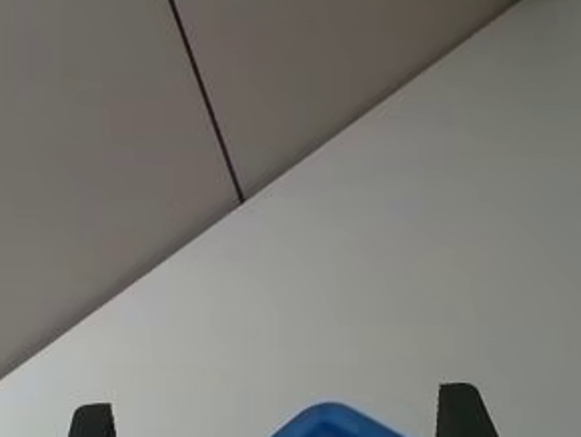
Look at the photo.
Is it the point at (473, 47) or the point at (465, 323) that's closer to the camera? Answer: the point at (465, 323)
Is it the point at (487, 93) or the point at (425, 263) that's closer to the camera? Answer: the point at (425, 263)
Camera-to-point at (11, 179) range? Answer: 0.489m
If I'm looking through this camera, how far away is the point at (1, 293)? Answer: 0.500m
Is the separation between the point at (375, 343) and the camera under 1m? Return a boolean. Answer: true
